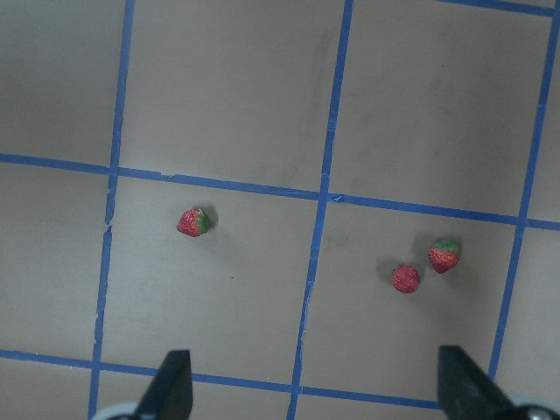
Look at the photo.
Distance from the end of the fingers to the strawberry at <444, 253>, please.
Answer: 33.8 cm away.
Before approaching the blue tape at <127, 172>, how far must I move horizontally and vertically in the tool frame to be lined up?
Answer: You'd move 19.2 cm to the left and 7.0 cm up.
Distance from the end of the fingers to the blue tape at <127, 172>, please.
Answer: 37.4 cm away.
